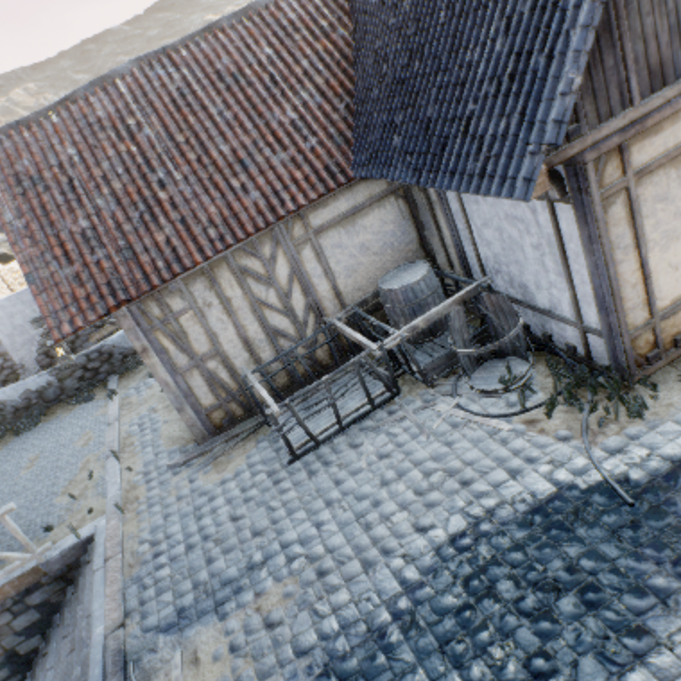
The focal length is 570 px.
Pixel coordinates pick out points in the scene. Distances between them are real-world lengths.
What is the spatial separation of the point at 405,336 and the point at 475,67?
350cm

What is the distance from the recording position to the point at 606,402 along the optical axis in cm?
721

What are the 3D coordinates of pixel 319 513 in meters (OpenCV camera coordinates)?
(-0.29, 2.26, 7.47)

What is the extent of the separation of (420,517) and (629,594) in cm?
228

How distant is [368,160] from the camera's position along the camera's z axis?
8869mm

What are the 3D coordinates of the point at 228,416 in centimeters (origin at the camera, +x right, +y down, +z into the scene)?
(-200, 135, 999)

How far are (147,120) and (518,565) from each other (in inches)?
352

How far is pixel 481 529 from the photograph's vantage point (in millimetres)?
6303

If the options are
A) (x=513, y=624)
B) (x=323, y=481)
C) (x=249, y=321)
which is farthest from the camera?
(x=249, y=321)

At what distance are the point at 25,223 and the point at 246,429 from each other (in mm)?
5026

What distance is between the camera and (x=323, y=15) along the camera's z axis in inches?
417

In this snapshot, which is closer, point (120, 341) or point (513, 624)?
point (513, 624)

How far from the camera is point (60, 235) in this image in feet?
29.6

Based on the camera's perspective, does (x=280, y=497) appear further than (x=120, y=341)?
No

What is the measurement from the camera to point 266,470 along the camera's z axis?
8.71 metres

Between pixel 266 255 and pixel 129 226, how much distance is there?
2.25 meters

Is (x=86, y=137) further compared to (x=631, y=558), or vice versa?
(x=86, y=137)

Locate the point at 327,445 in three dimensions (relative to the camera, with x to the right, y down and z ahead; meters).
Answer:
(-0.23, 1.59, 8.65)

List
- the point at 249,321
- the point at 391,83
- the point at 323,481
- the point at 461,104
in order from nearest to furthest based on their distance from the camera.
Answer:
the point at 461,104 < the point at 323,481 < the point at 391,83 < the point at 249,321

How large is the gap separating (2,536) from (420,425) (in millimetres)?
8020

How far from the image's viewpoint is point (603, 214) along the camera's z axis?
6.29 m

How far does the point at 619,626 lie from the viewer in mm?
4950

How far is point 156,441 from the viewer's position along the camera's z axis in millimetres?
10881
